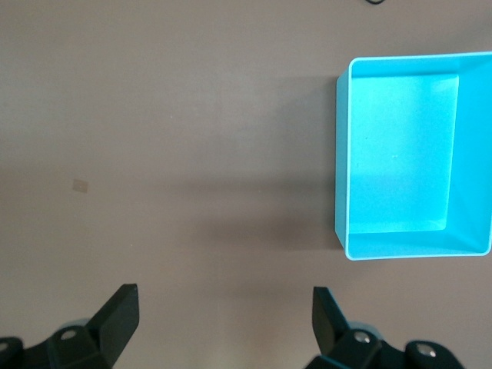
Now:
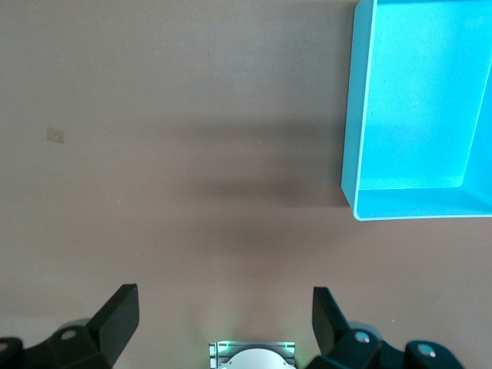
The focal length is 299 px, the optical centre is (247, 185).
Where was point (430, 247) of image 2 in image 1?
[423, 288]
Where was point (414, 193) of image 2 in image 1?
[402, 236]
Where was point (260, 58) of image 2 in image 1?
[259, 120]
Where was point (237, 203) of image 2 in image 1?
[240, 246]
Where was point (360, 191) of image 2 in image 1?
[351, 234]
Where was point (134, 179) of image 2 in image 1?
[146, 224]
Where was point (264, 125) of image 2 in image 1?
[264, 176]
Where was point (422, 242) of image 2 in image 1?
[415, 284]
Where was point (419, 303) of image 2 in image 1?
hidden
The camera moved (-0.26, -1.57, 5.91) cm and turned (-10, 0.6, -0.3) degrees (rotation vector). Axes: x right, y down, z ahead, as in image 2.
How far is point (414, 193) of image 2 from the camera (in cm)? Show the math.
Same point in image 1: (402, 236)
Lens distortion: small
Without the rotation = (402, 236) rotated by (10, -0.6, 0.3) degrees = (396, 184)
Shift in x = 396 − 414 = -18 px
Pixels from centre = 396 − 247 = 149 px
Depth = (focal length × move right − pixels from centre × move ahead) ÷ shift = (299 × (-0.26) − 149 × 5.91) ÷ (-18) = (-77.74 − 880.59) ÷ (-18) = -958.33 ÷ (-18) = 53.2 cm
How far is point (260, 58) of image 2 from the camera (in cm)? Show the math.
Same point in image 1: (259, 120)
Lens distortion: small
Without the rotation = (259, 120) rotated by (10, -0.6, 0.3) degrees = (257, 63)
Shift in y = 63 − 58 = 5 px, too small to triangulate
Depth by eye ≈ 46.7 cm
